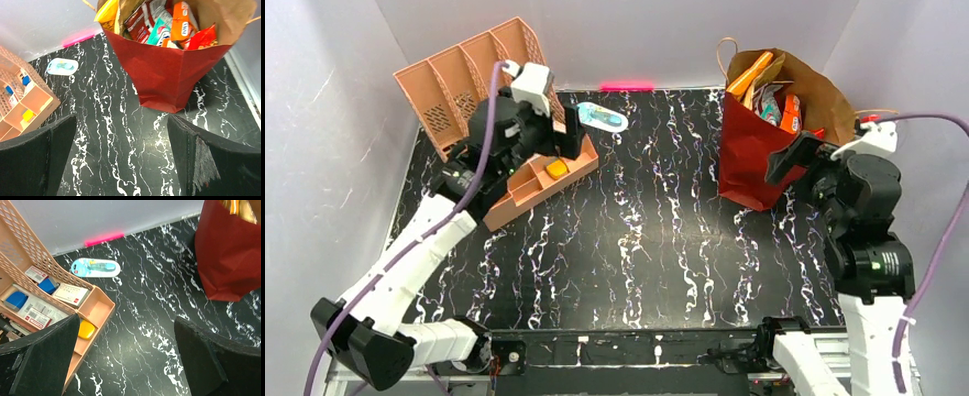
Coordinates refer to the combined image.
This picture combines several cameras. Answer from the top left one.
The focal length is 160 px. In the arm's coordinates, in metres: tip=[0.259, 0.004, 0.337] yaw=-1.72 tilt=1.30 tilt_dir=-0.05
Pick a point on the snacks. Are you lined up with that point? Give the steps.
Snacks: at (181, 22)
Going straight down, the gripper lands at: (166, 149)
Gap right in the picture ≈ 0.083 m
Gap up in the picture ≈ 0.284 m
Picture right, in the arm's axes = (cos(yaw), sin(yaw)) = (cos(-1.72), sin(-1.72)) = (-0.149, -0.989)
Picture up, in the arm's axes = (-sin(yaw), cos(yaw)) = (0.989, -0.149)
Move = gap right * picture right + gap up * picture up = 0.083 * (-0.149, -0.989) + 0.284 * (0.989, -0.149) = (0.269, -0.124) m
New position = tip + move = (0.259, 0.004) + (0.269, -0.124) = (0.528, -0.120) m
Distance to move = sqrt(0.269^2 + (-0.124)^2) = 0.296 m
Lined up (within 0.02 m)? 0.296 >= 0.02, so no
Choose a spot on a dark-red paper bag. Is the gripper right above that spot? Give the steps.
Dark-red paper bag: at (163, 77)
Going straight down, the gripper lands at: (166, 149)
Gap right in the picture ≈ 0.028 m
Gap up in the picture ≈ 0.125 m
Picture right, in the arm's axes = (cos(yaw), sin(yaw)) = (cos(-1.72), sin(-1.72)) = (-0.149, -0.989)
Picture up, in the arm's axes = (-sin(yaw), cos(yaw)) = (0.989, -0.149)
Move = gap right * picture right + gap up * picture up = 0.028 * (-0.149, -0.989) + 0.125 * (0.989, -0.149) = (0.119, -0.046) m
New position = tip + move = (0.259, 0.004) + (0.119, -0.046) = (0.378, -0.042) m
Distance to move = sqrt(0.119^2 + (-0.046)^2) = 0.128 m
Lined up (within 0.02 m)? 0.128 >= 0.02, so no
